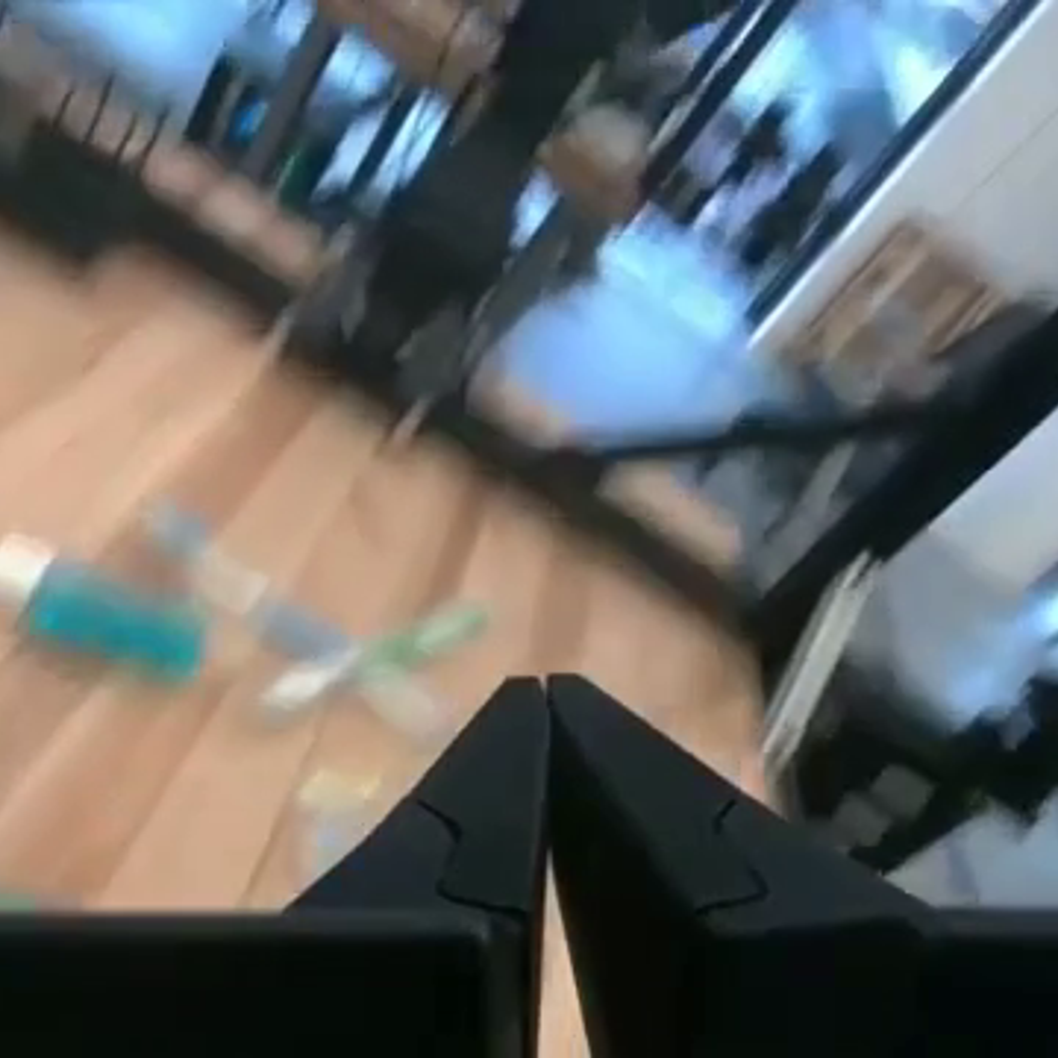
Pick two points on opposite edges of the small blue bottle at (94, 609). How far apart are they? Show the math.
Physical size: about 2.9 cm
Endpoints: (78, 647), (107, 580)
Size in pixels = sqrt((107 - 78)^2 + (647 - 580)^2) = 73 px
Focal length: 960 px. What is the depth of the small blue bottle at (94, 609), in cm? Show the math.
Distance = focal length * physical size / size in pixels = 960 * 2.9 / 73 = 38.1 cm
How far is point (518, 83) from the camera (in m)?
0.566
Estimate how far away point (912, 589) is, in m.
3.687
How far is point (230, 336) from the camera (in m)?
0.631
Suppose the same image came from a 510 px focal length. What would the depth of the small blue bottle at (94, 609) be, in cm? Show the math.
Distance = focal length * physical size / size in pixels = 510 * 2.9 / 73 = 20.3 cm
